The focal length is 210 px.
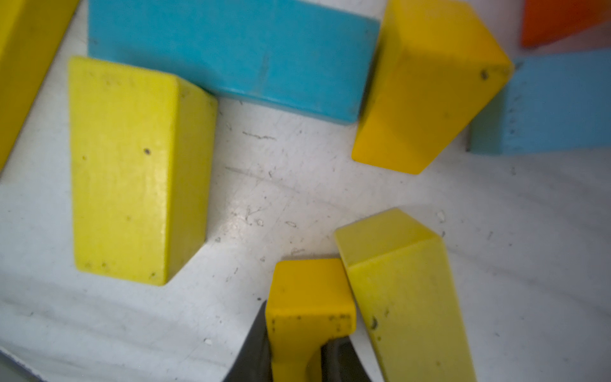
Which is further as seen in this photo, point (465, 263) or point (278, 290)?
point (465, 263)

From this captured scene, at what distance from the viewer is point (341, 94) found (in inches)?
2.74

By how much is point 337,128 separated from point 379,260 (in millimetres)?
48

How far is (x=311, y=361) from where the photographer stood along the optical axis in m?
0.07

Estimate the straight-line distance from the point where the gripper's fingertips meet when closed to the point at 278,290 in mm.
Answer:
28

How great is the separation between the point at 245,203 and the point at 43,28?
0.293 feet

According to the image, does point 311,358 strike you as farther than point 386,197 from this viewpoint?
No

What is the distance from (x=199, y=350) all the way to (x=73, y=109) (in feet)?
0.35

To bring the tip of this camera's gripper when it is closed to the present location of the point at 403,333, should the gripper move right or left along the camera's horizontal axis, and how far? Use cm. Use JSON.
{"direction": "right", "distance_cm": 3.5}

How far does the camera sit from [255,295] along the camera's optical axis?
3.96 inches

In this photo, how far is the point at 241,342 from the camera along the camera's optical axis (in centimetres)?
10.6

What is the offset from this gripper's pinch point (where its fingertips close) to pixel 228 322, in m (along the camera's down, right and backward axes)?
(0.009, -0.034, -0.009)

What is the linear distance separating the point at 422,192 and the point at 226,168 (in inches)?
3.27

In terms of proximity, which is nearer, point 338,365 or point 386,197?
point 338,365

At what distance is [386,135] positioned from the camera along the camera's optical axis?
0.07 m

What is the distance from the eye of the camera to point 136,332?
10.6 cm

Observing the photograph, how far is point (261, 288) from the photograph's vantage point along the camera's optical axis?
0.10m

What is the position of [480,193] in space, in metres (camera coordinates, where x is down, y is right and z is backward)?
(0.001, 0.078, -0.090)

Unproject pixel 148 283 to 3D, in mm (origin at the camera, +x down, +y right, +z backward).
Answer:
(28, -47, -68)

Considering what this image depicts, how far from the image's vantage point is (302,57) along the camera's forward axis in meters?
0.07

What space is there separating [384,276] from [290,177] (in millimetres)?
48

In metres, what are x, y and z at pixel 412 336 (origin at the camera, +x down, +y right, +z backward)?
(0.045, 0.038, -0.070)

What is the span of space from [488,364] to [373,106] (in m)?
0.13

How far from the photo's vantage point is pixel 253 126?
8.6cm

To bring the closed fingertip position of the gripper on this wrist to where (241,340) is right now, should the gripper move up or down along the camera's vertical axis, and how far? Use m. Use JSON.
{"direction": "down", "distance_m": 0.019}
